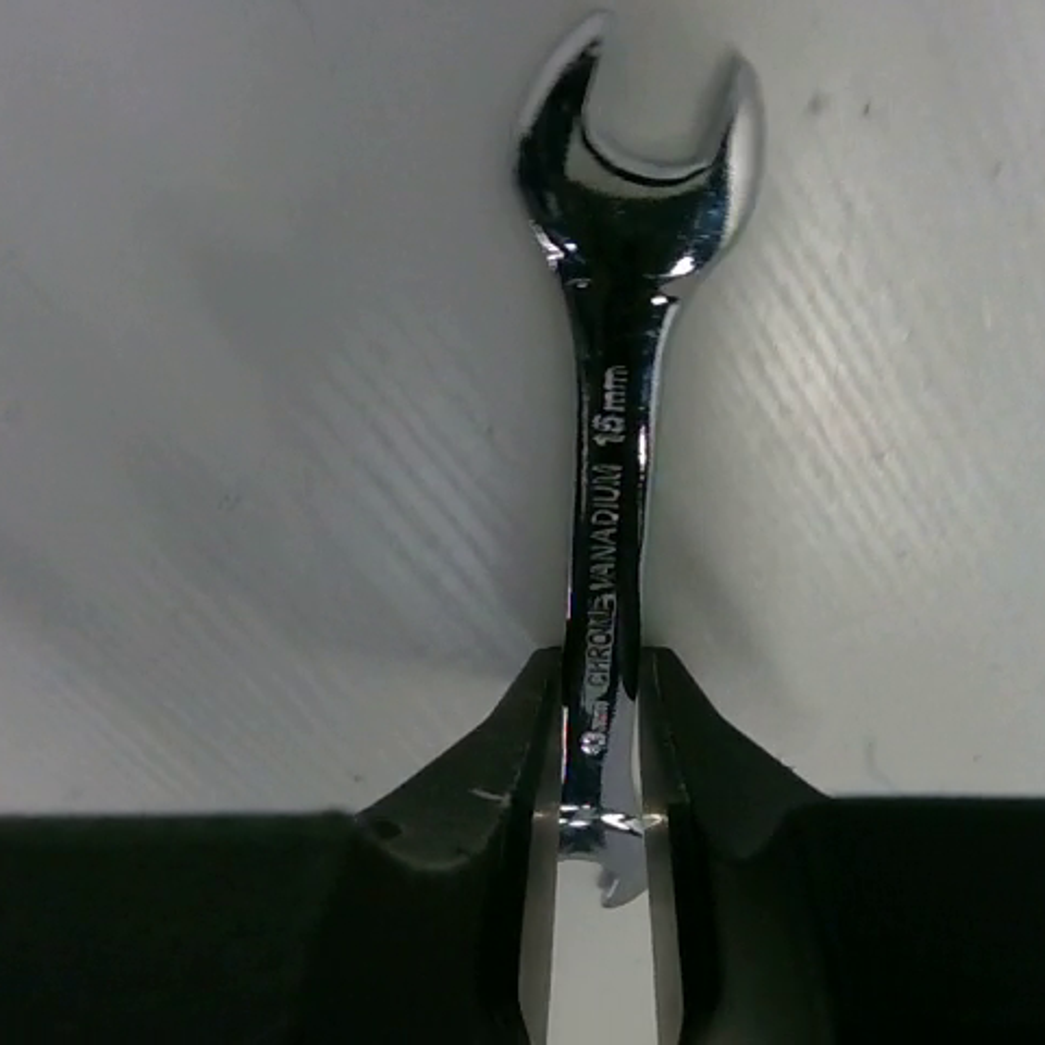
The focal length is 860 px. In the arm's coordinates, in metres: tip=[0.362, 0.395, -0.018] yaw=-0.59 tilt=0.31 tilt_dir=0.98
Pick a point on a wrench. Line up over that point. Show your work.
Wrench: pixel (630, 229)
Where the gripper would land: (597, 663)
Error right in the image: about 0.005 m
Error up in the image: about 0.075 m
Image right, in the arm's axes = (cos(yaw), sin(yaw)) = (cos(-0.59), sin(-0.59)) = (0.831, -0.556)
Image up, in the arm's axes = (-sin(yaw), cos(yaw)) = (0.556, 0.831)
Move = error right * image right + error up * image up = 0.005 * (0.831, -0.556) + 0.075 * (0.556, 0.831) = (0.046, 0.060) m
Goal = tip + move = (0.362, 0.395) + (0.046, 0.060) = (0.408, 0.455) m
Distance to move = sqrt(0.046^2 + 0.060^2) = 0.076 m
Lined up before moving (within 0.02 m)? 0.076 >= 0.02, so no
